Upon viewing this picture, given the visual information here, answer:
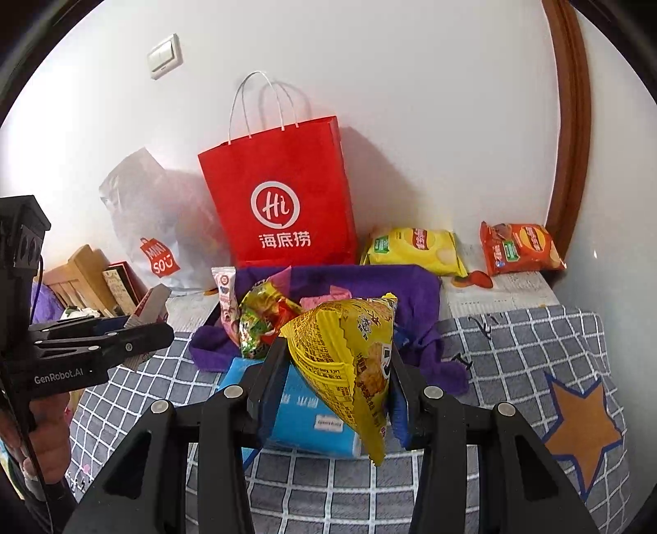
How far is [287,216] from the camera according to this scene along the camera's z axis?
394 mm

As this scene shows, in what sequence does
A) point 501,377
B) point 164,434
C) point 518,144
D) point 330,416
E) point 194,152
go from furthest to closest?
point 194,152, point 518,144, point 501,377, point 330,416, point 164,434

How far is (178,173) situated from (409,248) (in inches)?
20.23

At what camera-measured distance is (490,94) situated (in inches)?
11.49

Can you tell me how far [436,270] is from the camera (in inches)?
16.14

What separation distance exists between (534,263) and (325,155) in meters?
0.426

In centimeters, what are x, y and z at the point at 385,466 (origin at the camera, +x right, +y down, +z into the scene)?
(5.3, 19.0, 20.2)

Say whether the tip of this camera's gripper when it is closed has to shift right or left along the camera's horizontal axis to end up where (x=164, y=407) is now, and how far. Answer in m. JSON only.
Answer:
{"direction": "left", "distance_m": 0.058}

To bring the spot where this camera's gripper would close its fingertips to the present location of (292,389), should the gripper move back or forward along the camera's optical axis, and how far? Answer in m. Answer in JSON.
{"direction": "forward", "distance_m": 0.103}

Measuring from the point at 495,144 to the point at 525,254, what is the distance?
217mm

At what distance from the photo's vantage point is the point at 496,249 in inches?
15.88

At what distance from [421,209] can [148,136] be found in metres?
0.626

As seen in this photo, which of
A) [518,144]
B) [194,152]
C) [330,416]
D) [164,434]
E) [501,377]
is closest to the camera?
[164,434]

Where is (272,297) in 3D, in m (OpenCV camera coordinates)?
(-0.087, 0.025, 0.356)

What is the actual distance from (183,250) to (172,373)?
224 mm

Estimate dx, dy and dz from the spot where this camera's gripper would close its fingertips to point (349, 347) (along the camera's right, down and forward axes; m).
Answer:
(0.004, -0.013, -0.043)

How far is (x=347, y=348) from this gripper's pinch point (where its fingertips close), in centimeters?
4.5

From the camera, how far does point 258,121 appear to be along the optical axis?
1.268 ft

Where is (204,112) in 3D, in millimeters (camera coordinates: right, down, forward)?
(-250, -324, 366)

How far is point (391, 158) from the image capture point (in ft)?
1.352

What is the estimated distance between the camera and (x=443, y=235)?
1.471ft

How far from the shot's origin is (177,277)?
45.5cm

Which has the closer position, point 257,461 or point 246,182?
point 257,461

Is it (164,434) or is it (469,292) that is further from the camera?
(469,292)

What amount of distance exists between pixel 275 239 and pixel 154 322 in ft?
1.000

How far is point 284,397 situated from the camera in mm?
226
